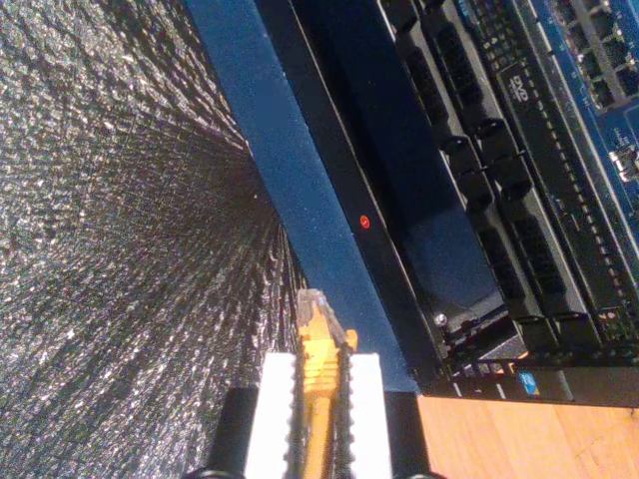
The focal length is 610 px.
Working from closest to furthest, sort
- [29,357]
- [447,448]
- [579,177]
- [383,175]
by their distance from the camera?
[579,177], [29,357], [383,175], [447,448]

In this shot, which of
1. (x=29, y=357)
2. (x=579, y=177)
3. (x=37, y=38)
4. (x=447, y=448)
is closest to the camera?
(x=579, y=177)

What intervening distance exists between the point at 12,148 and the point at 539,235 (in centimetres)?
29.8

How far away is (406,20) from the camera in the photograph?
355 mm

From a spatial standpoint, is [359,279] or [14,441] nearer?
[14,441]

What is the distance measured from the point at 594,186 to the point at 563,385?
112 mm

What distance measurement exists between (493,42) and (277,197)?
0.211 m

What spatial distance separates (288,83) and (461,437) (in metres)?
1.034

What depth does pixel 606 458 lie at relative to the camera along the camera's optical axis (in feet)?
4.986

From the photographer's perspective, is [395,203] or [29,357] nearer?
[29,357]

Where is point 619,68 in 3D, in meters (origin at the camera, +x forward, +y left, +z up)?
(0.277, -0.132, 0.077)

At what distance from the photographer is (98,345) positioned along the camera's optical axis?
0.349 meters

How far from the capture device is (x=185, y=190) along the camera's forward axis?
0.394 metres

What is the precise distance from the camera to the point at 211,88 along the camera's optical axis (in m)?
0.417

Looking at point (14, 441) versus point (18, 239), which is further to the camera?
point (18, 239)

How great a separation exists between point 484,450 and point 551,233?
3.698 ft

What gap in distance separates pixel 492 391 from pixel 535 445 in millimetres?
1104

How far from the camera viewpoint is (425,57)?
348 millimetres

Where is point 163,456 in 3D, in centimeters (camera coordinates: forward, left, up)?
(34.7, 9.3, -12.4)

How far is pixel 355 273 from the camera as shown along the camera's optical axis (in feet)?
1.602

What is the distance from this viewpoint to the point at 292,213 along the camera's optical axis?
472mm

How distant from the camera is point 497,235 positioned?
34.9cm

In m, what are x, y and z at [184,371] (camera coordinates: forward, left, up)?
(0.365, 0.085, -0.081)
